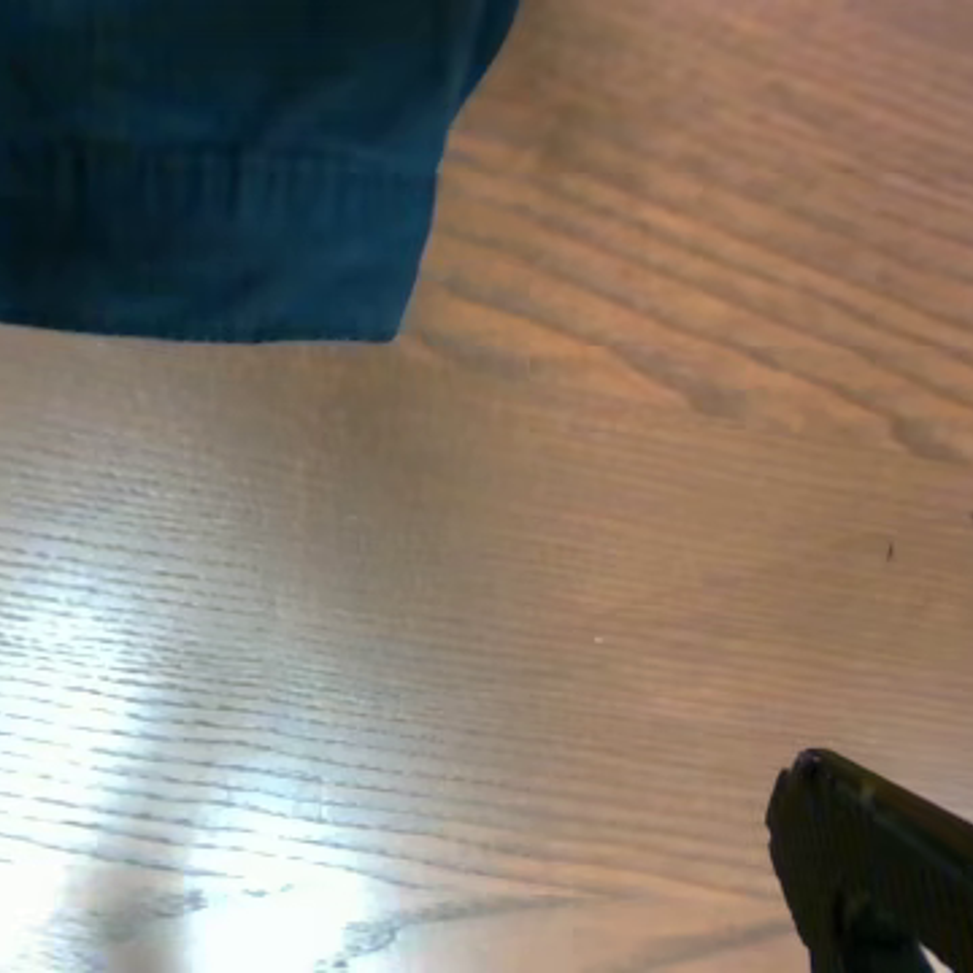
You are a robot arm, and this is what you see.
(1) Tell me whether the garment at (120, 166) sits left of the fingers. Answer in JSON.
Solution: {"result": true}
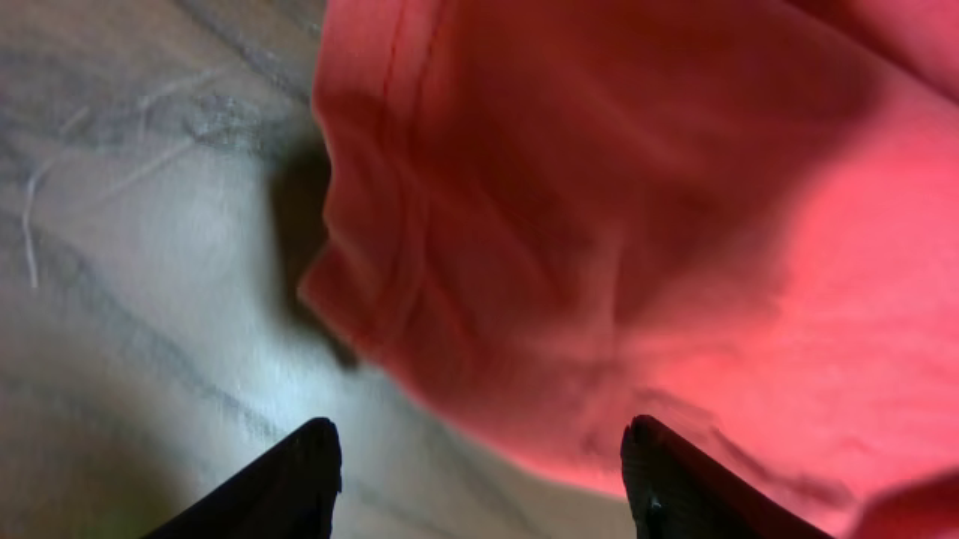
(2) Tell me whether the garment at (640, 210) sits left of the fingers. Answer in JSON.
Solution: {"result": false}
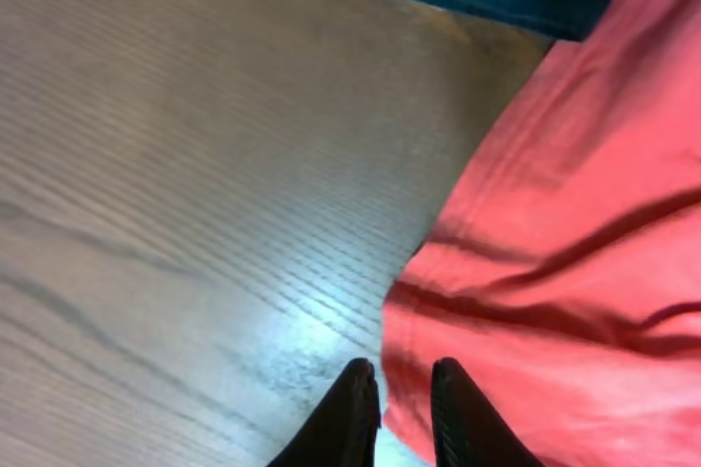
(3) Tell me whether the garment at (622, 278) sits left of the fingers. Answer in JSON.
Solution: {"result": false}
